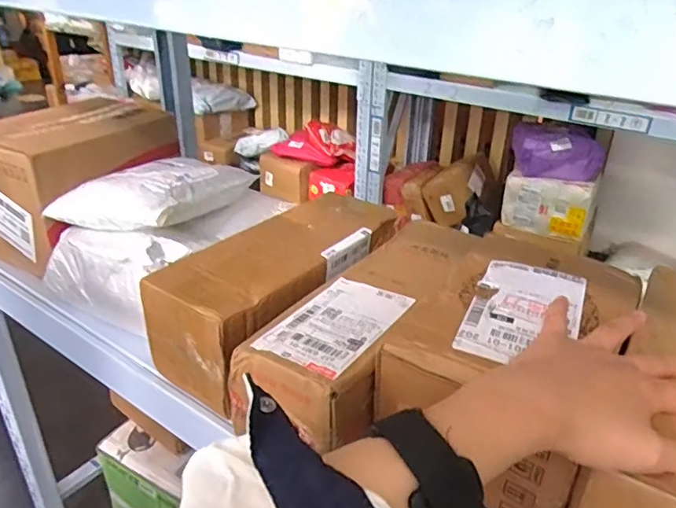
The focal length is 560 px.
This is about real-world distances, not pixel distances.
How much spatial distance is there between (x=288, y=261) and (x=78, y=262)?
23.7 cm

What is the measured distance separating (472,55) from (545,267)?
0.912 ft

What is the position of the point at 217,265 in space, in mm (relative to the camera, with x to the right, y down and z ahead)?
(-110, 10, 509)

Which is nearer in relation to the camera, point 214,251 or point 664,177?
point 214,251

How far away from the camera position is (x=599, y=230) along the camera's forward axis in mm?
2078

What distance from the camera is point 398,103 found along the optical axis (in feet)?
6.999

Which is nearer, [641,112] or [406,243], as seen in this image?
[406,243]

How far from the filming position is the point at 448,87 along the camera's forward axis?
71.77 inches

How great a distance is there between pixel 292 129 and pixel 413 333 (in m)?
2.602

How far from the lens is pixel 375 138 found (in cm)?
205.8

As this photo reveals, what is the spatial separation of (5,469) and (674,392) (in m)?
1.445

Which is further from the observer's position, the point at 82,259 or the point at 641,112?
the point at 641,112

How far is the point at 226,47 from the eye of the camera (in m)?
2.383

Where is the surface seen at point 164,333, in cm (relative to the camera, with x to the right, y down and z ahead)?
(-15.0, 6.9, 48.3)

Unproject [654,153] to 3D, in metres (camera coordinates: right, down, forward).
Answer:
(1.067, -0.338, 1.874)

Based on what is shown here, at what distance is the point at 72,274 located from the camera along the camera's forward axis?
590 mm

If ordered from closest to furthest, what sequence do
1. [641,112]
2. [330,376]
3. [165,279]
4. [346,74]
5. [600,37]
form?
1. [600,37]
2. [330,376]
3. [165,279]
4. [641,112]
5. [346,74]

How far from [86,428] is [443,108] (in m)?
1.731

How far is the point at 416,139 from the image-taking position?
94.15 inches

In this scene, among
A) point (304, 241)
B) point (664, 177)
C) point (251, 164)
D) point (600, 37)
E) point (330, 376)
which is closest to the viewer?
point (600, 37)

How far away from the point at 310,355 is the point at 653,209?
1929mm

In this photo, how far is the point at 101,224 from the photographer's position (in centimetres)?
56.6

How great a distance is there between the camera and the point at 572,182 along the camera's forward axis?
1.705m
